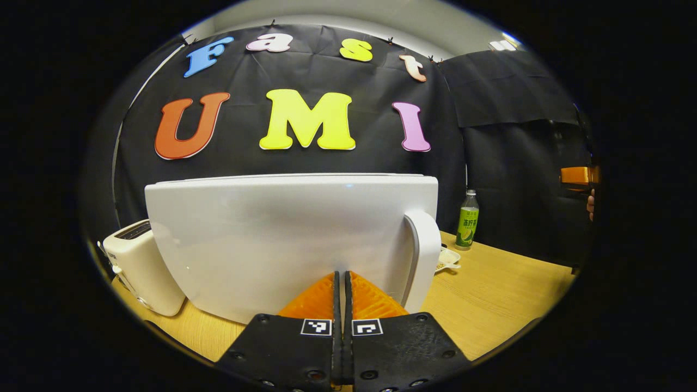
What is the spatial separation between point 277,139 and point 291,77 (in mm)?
335

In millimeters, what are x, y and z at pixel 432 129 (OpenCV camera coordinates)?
(435, -399, 740)

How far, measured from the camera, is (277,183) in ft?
0.39

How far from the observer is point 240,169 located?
479mm

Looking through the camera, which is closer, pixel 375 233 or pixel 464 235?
pixel 375 233

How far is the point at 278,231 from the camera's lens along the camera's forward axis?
124 mm

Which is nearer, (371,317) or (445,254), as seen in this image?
(371,317)

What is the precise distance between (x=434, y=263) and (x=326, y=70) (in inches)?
33.34

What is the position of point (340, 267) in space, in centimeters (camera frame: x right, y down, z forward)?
(-0.6, 6.7, 13.8)

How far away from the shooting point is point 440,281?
11.80 inches

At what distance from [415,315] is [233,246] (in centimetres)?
14.0

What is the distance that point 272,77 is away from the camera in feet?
1.59

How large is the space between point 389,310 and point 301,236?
8.7 cm

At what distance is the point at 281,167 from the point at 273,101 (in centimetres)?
29.4

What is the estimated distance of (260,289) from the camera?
0.415ft

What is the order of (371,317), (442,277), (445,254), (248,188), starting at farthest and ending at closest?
(445,254)
(442,277)
(248,188)
(371,317)

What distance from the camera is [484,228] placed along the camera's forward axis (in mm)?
693

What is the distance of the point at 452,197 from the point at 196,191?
3.194 ft

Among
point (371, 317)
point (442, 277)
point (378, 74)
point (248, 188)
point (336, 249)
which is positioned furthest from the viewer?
point (378, 74)

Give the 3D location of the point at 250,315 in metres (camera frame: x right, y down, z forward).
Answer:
(-0.107, 0.148, 0.129)

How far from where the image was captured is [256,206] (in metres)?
0.12

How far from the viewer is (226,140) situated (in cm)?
44.7

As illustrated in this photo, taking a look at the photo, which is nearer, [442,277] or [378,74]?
[442,277]
